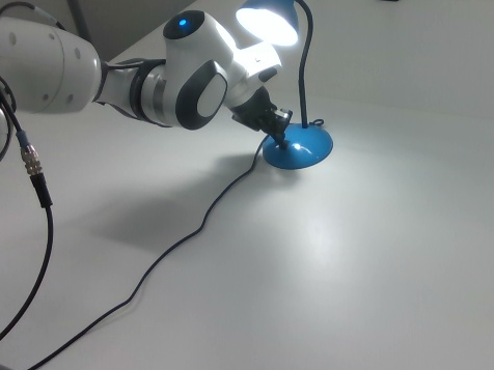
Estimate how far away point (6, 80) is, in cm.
69.2
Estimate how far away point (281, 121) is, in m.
1.15
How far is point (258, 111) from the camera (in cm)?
110.9
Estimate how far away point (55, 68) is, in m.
0.73
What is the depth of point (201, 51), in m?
0.96
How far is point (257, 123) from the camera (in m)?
1.17
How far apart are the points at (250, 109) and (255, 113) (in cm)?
1.6
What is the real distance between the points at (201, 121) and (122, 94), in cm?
13.5
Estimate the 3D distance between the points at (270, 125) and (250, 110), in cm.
8.3
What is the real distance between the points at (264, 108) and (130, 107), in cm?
23.6
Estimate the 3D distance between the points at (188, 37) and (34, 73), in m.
0.27
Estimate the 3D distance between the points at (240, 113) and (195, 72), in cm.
17.1
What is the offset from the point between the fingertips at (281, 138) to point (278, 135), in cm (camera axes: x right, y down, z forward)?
-0.5, -0.7, -2.8
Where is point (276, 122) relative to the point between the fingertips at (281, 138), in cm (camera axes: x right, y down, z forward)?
-0.9, -3.0, -4.2
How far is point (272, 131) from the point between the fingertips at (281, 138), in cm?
5.4
